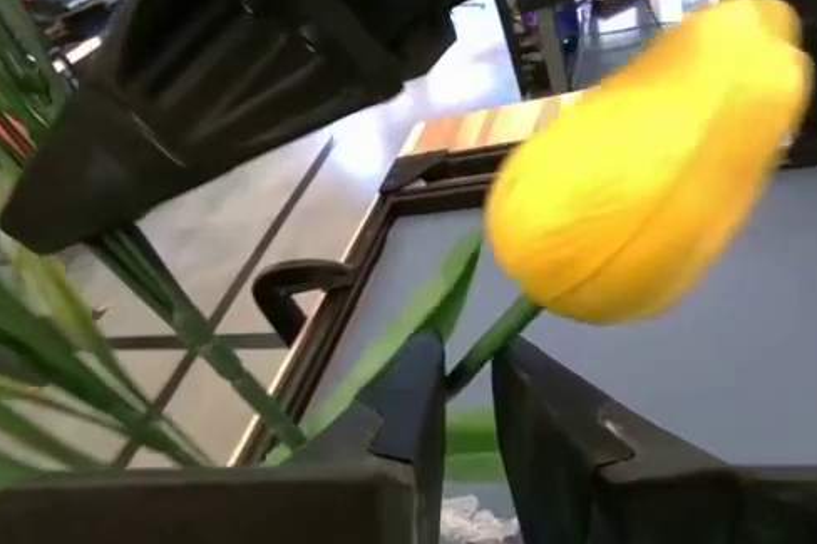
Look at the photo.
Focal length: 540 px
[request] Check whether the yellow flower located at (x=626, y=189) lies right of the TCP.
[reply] Yes
